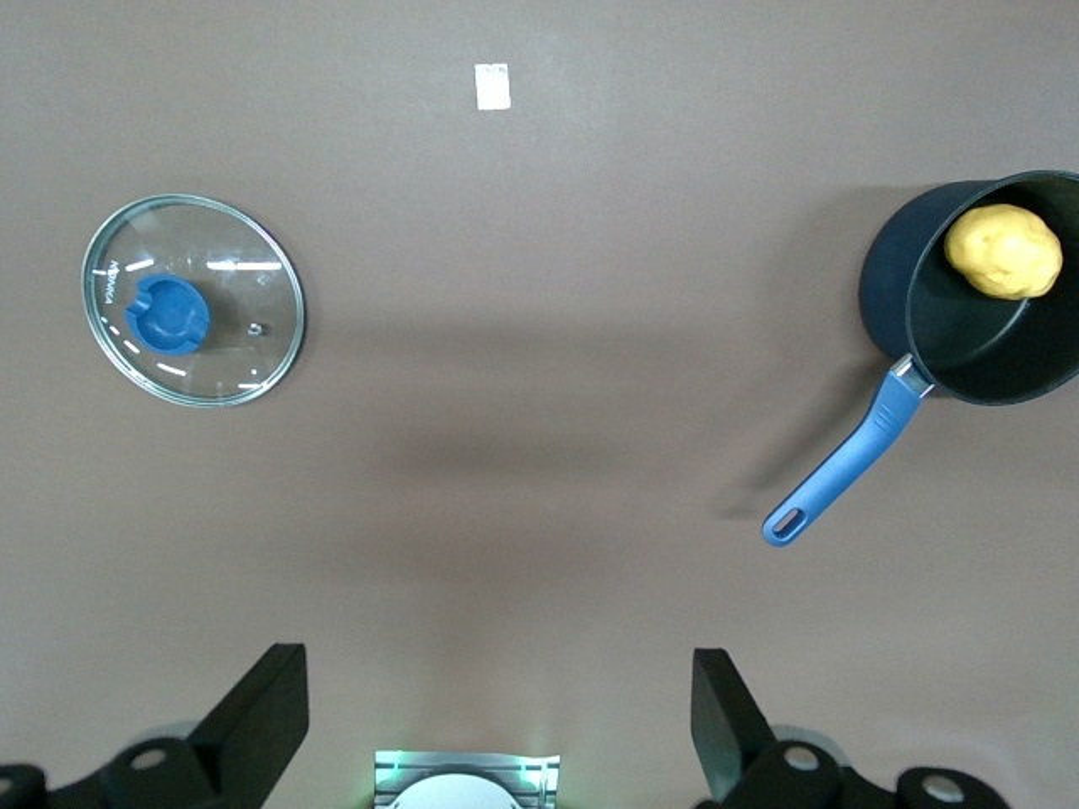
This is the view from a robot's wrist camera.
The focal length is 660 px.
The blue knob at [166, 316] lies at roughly 0.482 m from the camera.
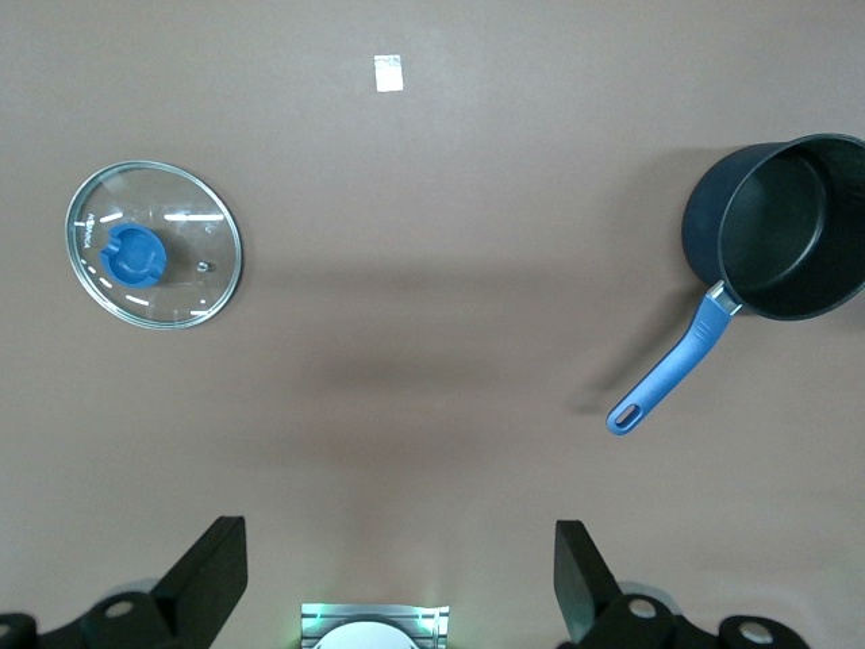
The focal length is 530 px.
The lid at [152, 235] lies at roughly 0.479 m from the camera.
